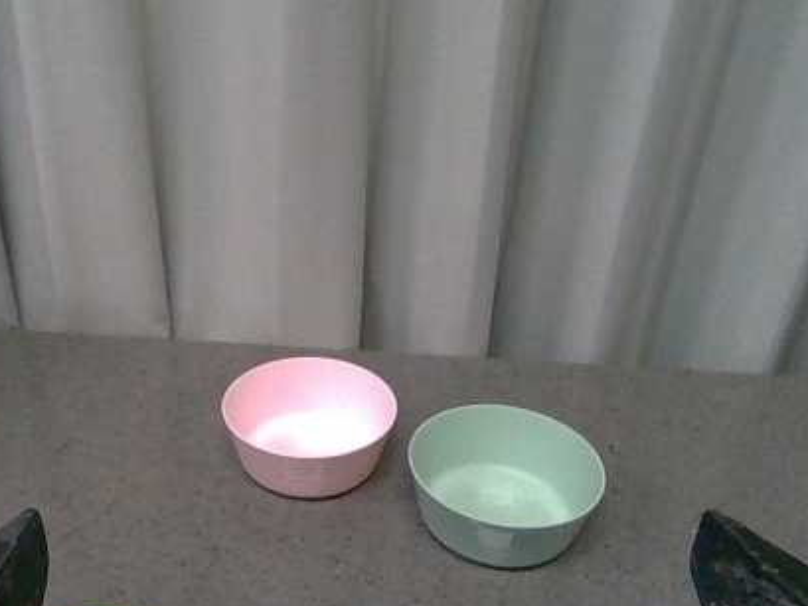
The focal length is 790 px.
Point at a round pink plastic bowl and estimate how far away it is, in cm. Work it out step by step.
Location: (309, 419)
Endpoints: (228, 427), (390, 427)
Size in pixels = 390 - 228 = 162 px
Real size: about 11.2 cm
Distance from the camera = focal length * real size / size in pixels = 790 * 11.2 / 162 = 54.6 cm
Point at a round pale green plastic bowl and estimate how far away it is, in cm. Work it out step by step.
Location: (510, 482)
Endpoints: (418, 427), (576, 532)
Size in pixels = sqrt((576 - 418)^2 + (532 - 427)^2) = 190 px
Real size: about 11.8 cm
Distance from the camera = focal length * real size / size in pixels = 790 * 11.8 / 190 = 49.1 cm
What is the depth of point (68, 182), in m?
0.636
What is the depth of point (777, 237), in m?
0.616
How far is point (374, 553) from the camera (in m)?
0.479
